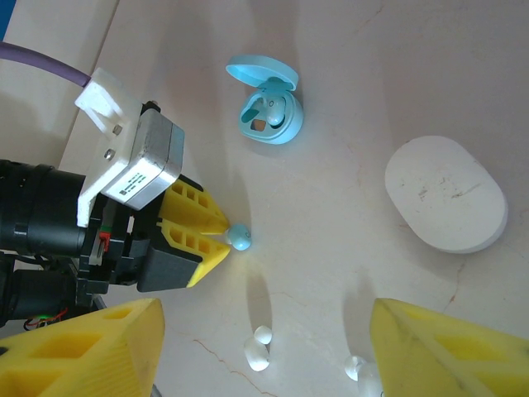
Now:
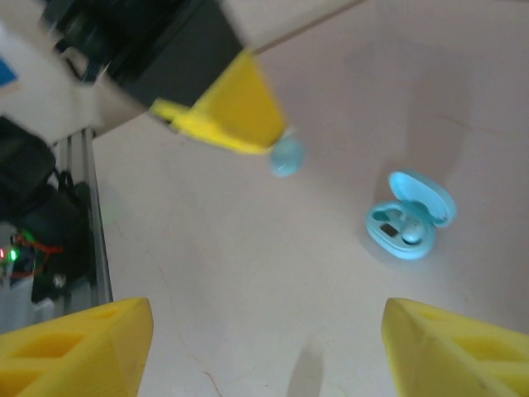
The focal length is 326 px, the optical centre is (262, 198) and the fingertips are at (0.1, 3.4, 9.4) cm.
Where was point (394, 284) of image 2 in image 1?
[289, 172]
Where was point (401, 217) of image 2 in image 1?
[263, 103]
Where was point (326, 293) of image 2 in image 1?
[244, 216]
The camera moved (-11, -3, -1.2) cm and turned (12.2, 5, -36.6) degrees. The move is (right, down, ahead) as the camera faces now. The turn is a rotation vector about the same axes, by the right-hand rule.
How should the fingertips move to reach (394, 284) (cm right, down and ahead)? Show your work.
Match in image 1: (289, 172)
Lens distortion: small
Without the rotation = (289, 172) rotated by (-12.2, -5, 36.6) degrees = (251, 250)
Disparity in x = 251 − 394 = -143 px
Pixels from centre = 251 − 262 = -11 px
Depth = (focal length × move right − pixels from centre × move ahead) / disparity = (326 × (-11) − (-11) × (-1.2)) / (-143) = (-3586 − 13.2) / (-143) = -3599.2 / (-143) = 25.2 cm
Right of the camera = (x − centre x) × depth / focal length = (394 − 262) × 25.2 / 326 = 10.2 cm
Down from the camera = (y − centre y) × depth / focal length = (284 − 198) × 25.2 / 326 = 6.6 cm
From the fingertips = (right, down, depth) − fingertips = (10.2, 6.6, 25.2) − (0.1, 3.4, 9.4) = (10.1, 3.2, 15.8) cm
Would the fingertips close on that exact spot? no
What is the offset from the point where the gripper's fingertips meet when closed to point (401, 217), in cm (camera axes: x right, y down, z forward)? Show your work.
Match in image 1: (263, 103)
Lens distortion: small
Without the rotation = (263, 103) rotated by (-12.2, -5, 36.6) degrees = (270, 180)
Disparity in x = 270 − 401 = -131 px
Pixels from centre = 270 − 262 = 8 px
Depth = (focal length × move right − pixels from centre × move ahead) / disparity = (326 × (-11) − 8 × (-1.2)) / (-131) = (-3586 − (-9.6)) / (-131) = -3576.4 / (-131) = 27.3 cm
Right of the camera = (x − centre x) × depth / focal length = (401 − 262) × 27.3 / 326 = 11.6 cm
Down from the camera = (y − centre y) × depth / focal length = (217 − 198) × 27.3 / 326 = 1.6 cm
From the fingertips = (right, down, depth) − fingertips = (11.6, 1.6, 27.3) − (0.1, 3.4, 9.4) = (11.5, -1.8, 17.9) cm
Would the fingertips close on that exact spot? no
